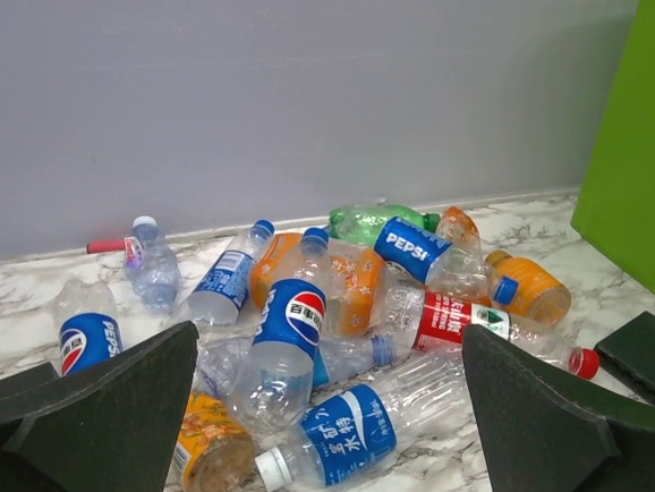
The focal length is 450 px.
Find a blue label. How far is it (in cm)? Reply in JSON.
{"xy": [405, 244], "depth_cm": 52.7}
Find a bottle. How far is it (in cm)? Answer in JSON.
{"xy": [85, 306], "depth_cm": 47.0}
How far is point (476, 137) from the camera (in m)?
0.707
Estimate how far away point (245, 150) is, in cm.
63.5
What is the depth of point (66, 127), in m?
0.562
